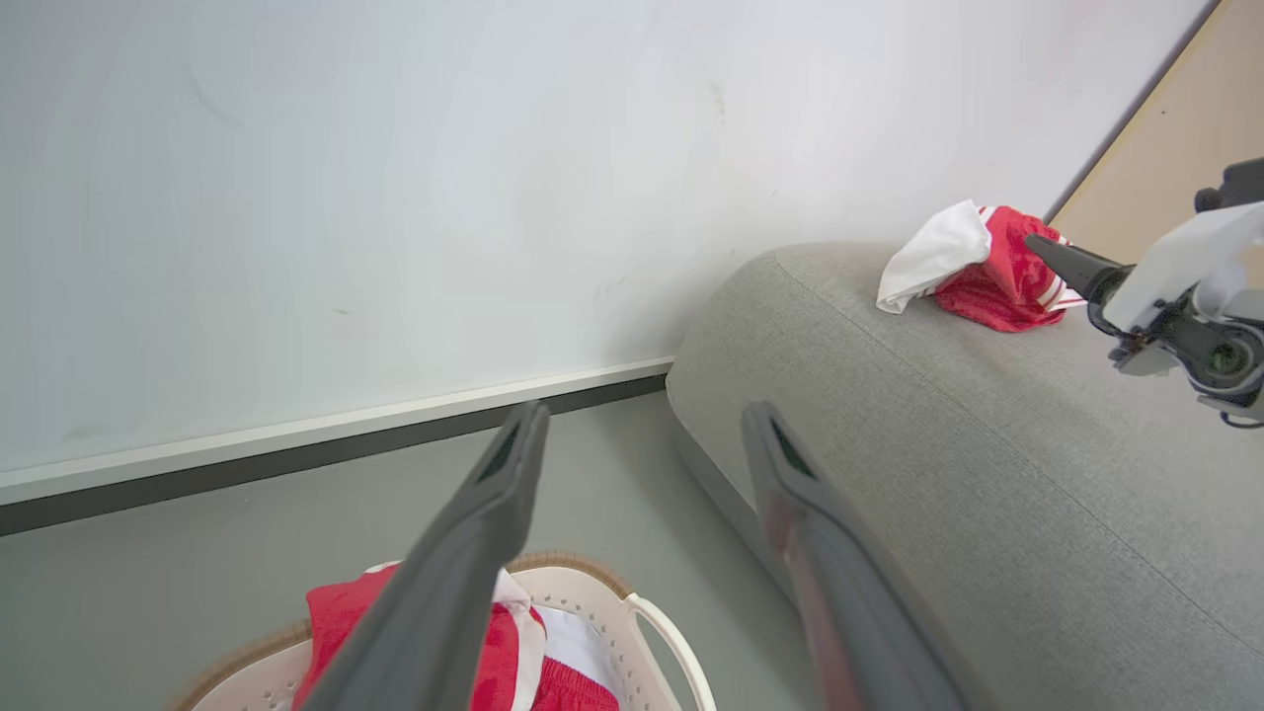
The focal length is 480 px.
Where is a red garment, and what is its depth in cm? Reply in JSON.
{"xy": [1002, 292], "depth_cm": 41.5}
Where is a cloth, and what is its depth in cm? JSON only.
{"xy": [968, 263], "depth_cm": 40.0}
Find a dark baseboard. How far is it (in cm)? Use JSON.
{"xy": [103, 500], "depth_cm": 41.1}
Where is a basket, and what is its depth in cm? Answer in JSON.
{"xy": [252, 679], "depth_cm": 26.7}
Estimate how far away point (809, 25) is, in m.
0.499
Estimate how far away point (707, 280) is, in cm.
69.8
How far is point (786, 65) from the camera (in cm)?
52.0
